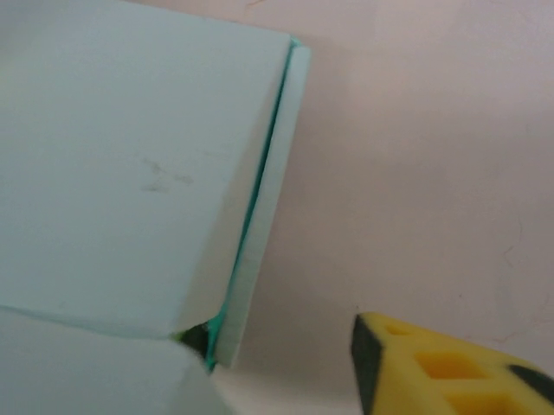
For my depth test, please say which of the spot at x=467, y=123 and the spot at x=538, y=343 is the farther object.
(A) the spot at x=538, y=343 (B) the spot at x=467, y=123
(B) the spot at x=467, y=123
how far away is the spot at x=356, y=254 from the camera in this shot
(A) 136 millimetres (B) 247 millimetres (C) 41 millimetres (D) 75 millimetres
(A) 136 millimetres
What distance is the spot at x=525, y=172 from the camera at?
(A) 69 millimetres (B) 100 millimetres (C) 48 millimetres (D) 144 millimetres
(D) 144 millimetres
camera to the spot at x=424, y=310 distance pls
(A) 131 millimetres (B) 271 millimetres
(A) 131 millimetres
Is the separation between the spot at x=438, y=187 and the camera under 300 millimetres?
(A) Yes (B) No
(A) Yes
